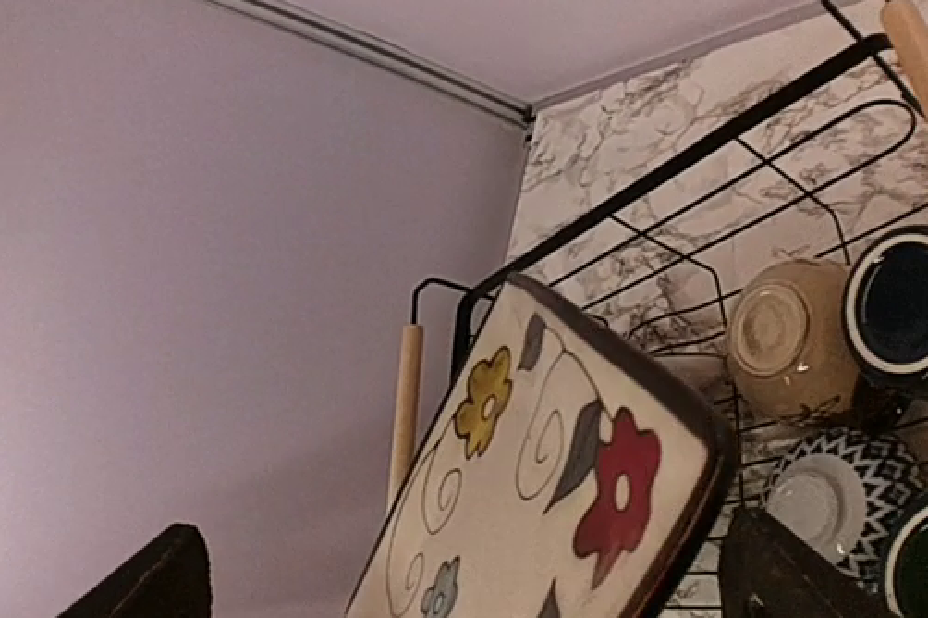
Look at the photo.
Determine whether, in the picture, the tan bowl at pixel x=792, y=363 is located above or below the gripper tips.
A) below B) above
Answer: B
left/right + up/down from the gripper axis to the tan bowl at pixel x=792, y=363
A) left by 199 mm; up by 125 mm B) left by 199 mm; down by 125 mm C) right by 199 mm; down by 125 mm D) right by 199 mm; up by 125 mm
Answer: C
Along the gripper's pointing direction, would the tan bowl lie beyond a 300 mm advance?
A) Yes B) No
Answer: B
